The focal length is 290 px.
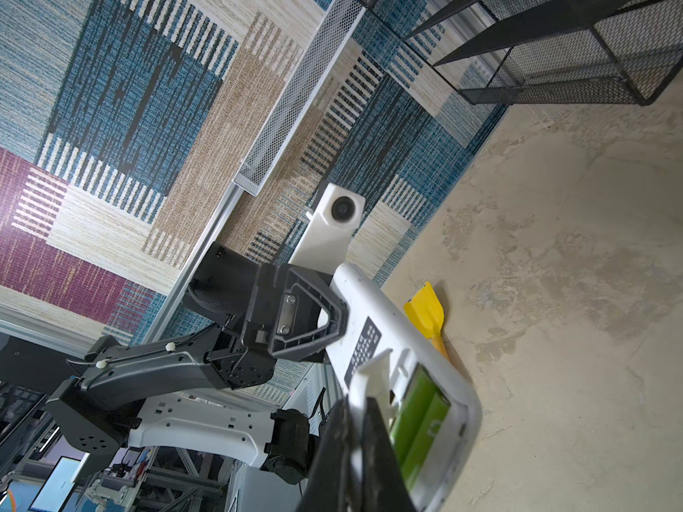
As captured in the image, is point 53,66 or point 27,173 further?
point 27,173

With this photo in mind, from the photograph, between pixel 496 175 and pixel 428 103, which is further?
pixel 428 103

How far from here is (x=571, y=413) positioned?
274 mm

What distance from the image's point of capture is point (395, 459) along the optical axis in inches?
2.73

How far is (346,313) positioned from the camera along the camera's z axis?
6.76 inches

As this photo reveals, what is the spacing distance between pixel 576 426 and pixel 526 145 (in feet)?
1.367

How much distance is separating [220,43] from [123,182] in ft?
1.065

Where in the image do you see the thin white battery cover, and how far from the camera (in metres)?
[371, 376], 0.095 metres

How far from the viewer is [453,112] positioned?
2.123 feet

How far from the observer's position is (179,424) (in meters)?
0.434

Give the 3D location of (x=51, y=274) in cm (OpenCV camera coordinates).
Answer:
(-62.9, 3.8, 65.9)

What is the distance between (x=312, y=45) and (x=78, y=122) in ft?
1.507

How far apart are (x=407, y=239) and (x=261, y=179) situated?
0.386 m

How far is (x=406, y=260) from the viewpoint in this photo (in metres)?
0.660

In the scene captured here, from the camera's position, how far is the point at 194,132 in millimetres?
593

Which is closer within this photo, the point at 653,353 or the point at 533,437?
the point at 653,353

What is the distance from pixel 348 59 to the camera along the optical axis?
584mm

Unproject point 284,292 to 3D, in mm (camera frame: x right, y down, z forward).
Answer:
(-43, 26, 225)
